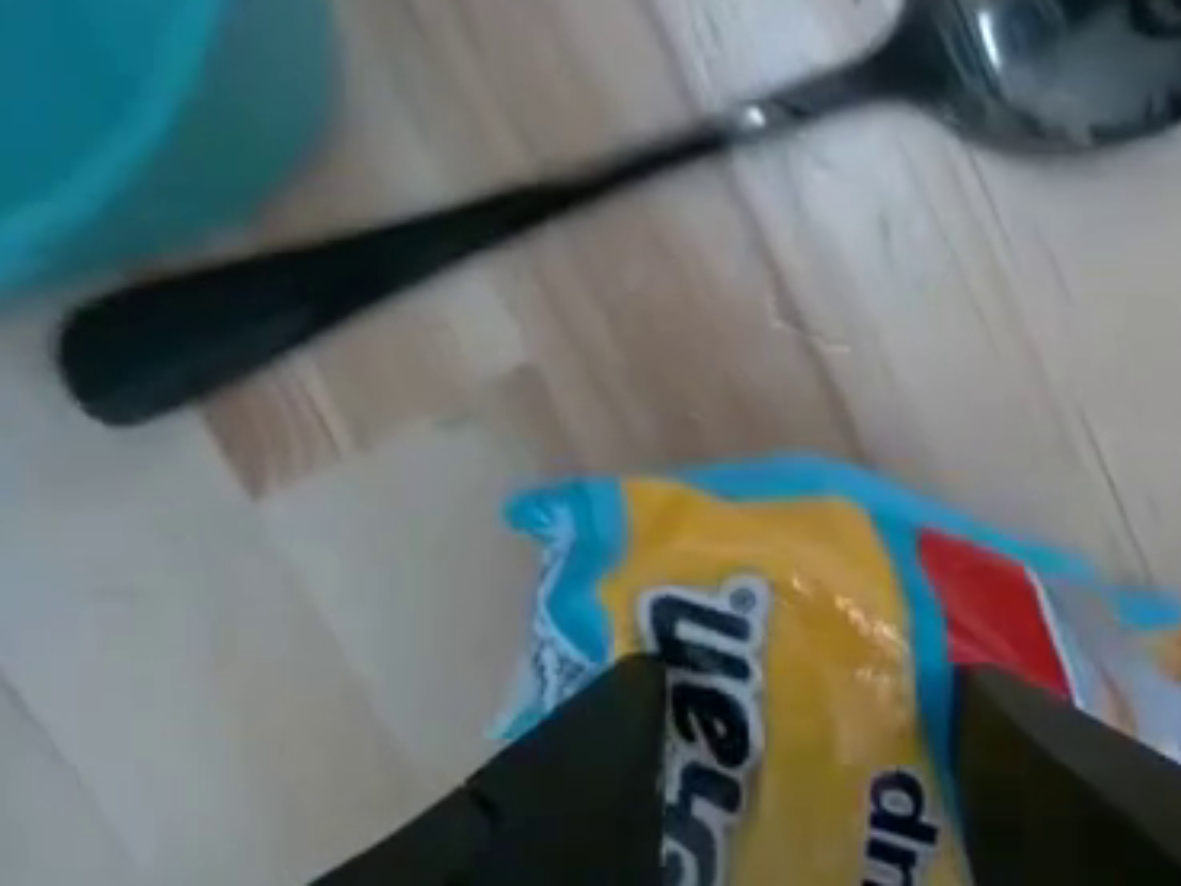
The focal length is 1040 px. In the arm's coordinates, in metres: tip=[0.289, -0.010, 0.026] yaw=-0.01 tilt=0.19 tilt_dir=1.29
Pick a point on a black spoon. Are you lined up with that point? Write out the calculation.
Black spoon: at (1060, 46)
Going straight down, the gripper lands at: (816, 701)
Offset right in the picture ≈ 0.032 m
Offset up in the picture ≈ 0.072 m
Picture right, in the arm's axes = (cos(yaw), sin(yaw)) = (cos(-0.01), sin(-0.01)) = (1.000, -0.010)
Picture up, in the arm's axes = (-sin(yaw), cos(yaw)) = (0.010, 1.000)
Move = offset right × picture right + offset up × picture up = 0.032 × (1.000, -0.010) + 0.072 × (0.010, 1.000) = (0.033, 0.072) m
New position = tip + move = (0.289, -0.010) + (0.033, 0.072) = (0.322, 0.062) m
Length of the move = √(0.033² + 0.072²) = 0.079 m
Lined up (within 0.02 m)? 0.079 ≥ 0.02, so no
